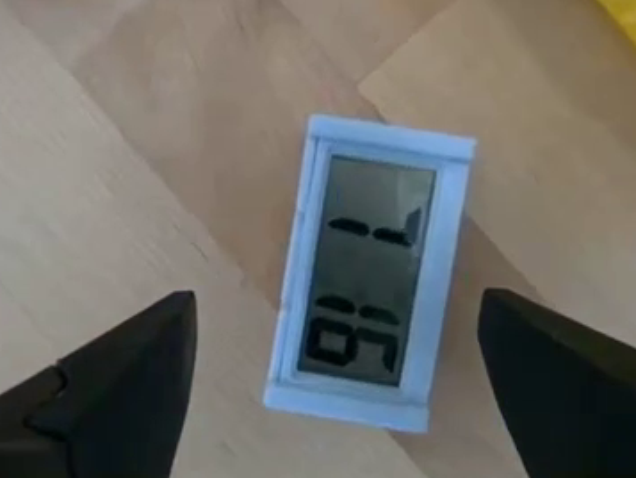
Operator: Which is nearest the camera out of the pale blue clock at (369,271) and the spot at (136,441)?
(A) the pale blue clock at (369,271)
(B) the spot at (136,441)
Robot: (B)
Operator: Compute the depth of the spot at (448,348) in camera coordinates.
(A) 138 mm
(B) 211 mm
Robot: (A)
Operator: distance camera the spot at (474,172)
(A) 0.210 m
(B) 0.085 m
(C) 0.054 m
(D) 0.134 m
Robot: (D)
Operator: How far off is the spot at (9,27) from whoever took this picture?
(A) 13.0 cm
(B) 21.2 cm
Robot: (A)
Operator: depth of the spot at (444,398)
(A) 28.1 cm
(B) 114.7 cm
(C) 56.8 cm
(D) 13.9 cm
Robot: (D)
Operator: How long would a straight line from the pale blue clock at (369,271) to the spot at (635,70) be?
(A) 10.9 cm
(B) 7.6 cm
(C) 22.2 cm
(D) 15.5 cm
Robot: (B)
